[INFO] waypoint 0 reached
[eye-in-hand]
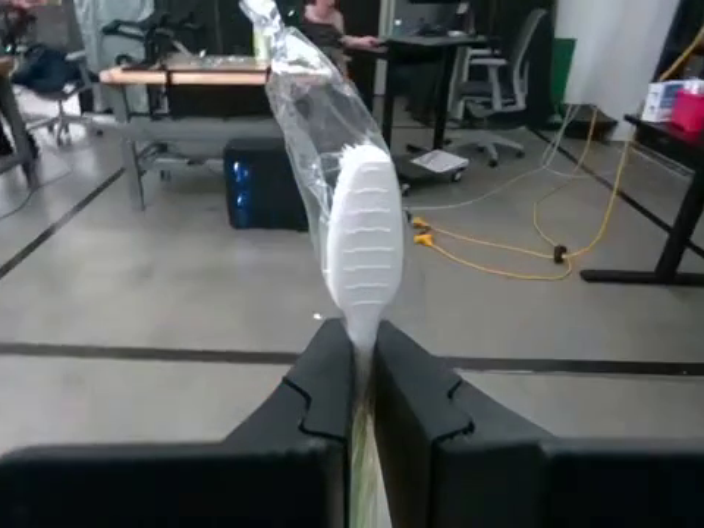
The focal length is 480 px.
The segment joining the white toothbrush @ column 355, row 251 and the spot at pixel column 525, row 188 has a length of 3.6 m.
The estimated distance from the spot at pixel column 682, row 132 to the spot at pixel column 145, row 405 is 2.2 m.
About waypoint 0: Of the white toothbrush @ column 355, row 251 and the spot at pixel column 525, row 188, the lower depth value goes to the white toothbrush @ column 355, row 251.
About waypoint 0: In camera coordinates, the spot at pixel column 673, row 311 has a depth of 2.2 m.
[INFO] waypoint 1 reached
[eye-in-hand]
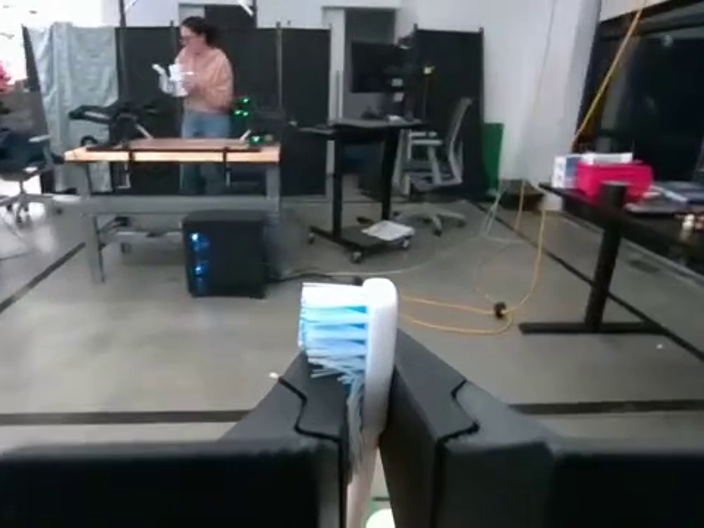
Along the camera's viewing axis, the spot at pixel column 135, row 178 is 2.8 m out.
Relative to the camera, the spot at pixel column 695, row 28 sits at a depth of 3.5 m.
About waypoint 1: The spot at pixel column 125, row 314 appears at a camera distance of 2.5 m.
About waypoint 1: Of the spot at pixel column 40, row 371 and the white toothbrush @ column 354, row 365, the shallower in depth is the white toothbrush @ column 354, row 365.
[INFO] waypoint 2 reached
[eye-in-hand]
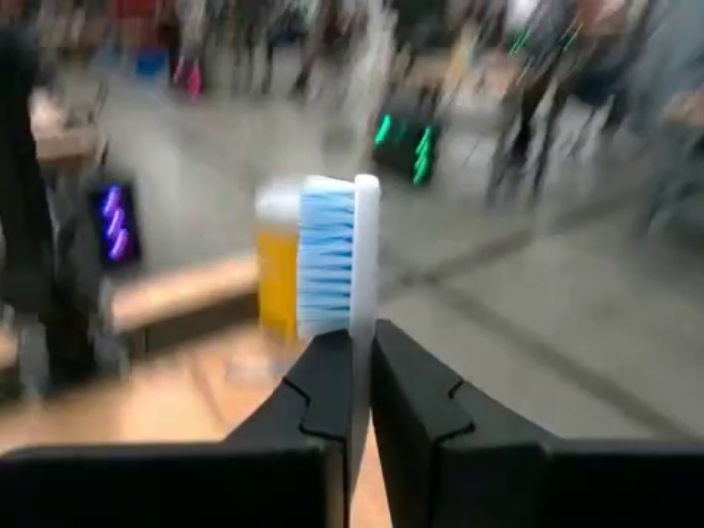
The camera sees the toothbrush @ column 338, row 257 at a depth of 0.1 m.
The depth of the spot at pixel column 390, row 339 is 0.1 m.
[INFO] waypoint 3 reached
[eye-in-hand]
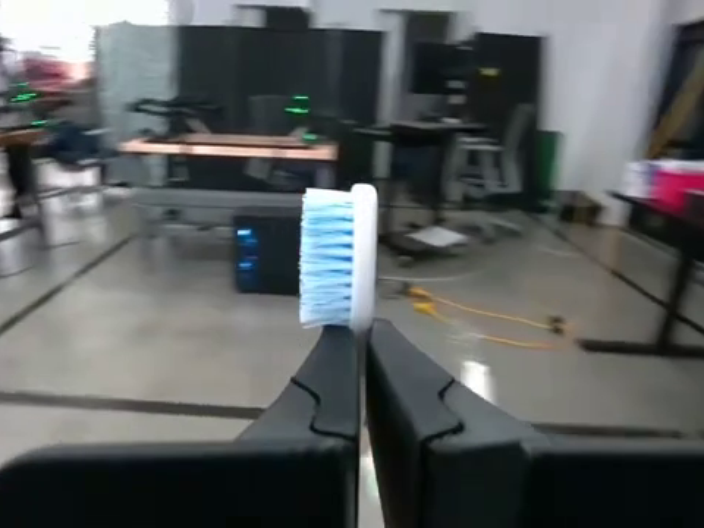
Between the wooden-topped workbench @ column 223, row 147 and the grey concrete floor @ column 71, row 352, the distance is 1.3 m.
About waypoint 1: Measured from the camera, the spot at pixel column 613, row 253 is 2.4 m away.
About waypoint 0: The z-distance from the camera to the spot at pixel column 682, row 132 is 1.9 m.
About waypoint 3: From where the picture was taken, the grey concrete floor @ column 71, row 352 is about 2.1 m away.
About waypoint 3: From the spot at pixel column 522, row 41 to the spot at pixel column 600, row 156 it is 1.3 m.
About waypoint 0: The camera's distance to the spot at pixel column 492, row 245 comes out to 2.7 m.
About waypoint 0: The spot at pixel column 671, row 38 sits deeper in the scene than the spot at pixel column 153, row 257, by 1.8 m.
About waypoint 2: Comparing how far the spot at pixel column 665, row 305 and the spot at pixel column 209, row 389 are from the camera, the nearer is the spot at pixel column 209, row 389.
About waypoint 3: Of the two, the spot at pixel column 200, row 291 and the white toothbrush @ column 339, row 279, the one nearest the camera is the white toothbrush @ column 339, row 279.
